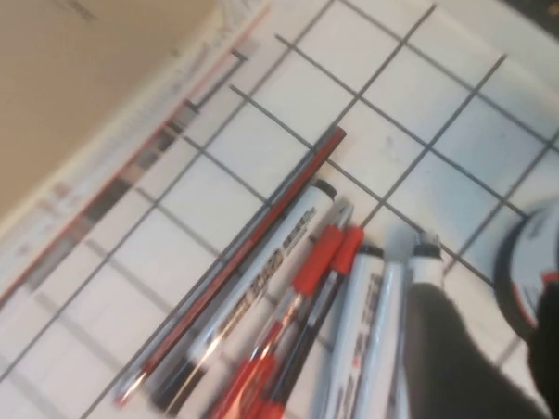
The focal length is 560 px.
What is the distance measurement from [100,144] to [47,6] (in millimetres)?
85

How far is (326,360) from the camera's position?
28.6cm

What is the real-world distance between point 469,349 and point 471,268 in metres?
0.21

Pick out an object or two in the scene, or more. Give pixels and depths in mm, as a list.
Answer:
- pens (265,274): 286 mm

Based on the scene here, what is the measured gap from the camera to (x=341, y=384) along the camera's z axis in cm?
27.1

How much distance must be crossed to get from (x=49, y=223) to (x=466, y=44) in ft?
0.81

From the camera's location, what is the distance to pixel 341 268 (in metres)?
0.29

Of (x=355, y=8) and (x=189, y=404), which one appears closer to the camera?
(x=189, y=404)

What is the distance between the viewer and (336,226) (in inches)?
11.54

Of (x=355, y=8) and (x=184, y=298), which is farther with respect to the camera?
(x=355, y=8)

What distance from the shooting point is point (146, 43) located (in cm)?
30.2

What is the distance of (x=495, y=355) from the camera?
0.927ft

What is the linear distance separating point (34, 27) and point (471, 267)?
268mm

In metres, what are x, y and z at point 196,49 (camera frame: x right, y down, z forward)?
(-0.045, -0.087, 0.307)

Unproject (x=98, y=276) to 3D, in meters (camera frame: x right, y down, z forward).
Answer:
(-0.099, 0.037, 0.306)

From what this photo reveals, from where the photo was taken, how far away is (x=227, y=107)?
322 millimetres

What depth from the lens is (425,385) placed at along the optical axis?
0.08m

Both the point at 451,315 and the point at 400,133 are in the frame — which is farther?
the point at 400,133
